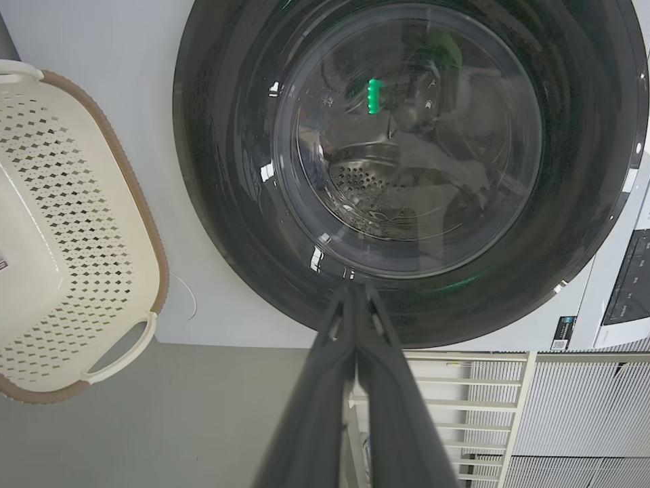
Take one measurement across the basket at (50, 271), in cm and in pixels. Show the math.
Real size ≈ 30.7 cm
Edges: (50, 72), (50, 402)
Size in the image = 402 − 72 = 330 px
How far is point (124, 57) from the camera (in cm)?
35.0
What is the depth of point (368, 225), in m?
0.450
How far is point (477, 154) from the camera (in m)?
0.390
